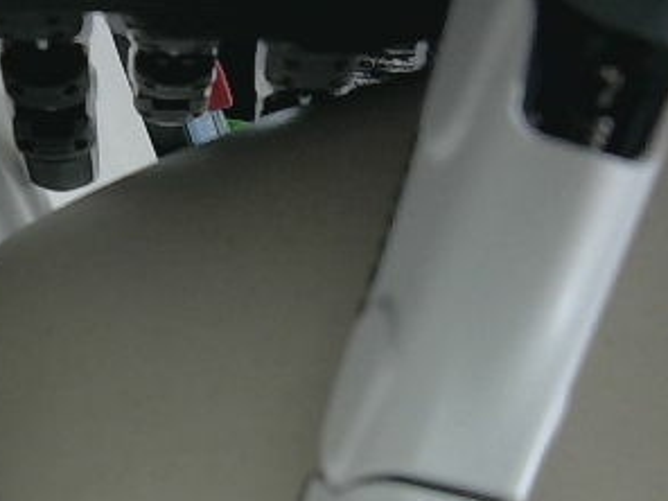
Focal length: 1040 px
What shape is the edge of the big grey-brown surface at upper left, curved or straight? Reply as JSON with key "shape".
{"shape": "curved"}
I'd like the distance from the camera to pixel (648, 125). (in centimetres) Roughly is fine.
8
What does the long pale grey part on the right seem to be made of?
Smooth plastic or painted metal
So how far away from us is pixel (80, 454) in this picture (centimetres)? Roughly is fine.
12
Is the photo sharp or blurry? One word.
Blurry
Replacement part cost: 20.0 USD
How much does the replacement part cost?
The replacement part costs 20.0 USD.
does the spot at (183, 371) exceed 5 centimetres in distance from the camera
yes
